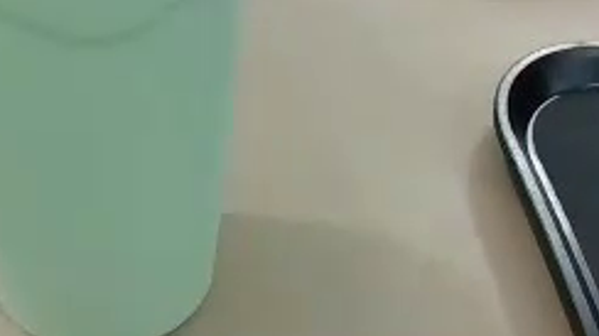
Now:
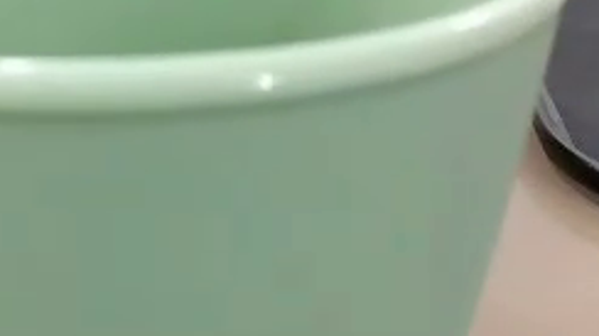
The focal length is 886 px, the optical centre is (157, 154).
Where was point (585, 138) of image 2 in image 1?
out of view
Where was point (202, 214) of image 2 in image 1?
out of view
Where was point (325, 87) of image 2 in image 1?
out of view
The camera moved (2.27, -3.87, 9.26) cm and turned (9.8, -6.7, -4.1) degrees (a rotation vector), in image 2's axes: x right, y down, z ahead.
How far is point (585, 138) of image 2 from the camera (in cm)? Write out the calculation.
Same point in image 1: out of view, so can't triangulate
Depth by eye ≈ 35.2 cm
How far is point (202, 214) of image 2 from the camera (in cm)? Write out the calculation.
Same point in image 1: out of view, so can't triangulate
Depth by eye ≈ 5.4 cm
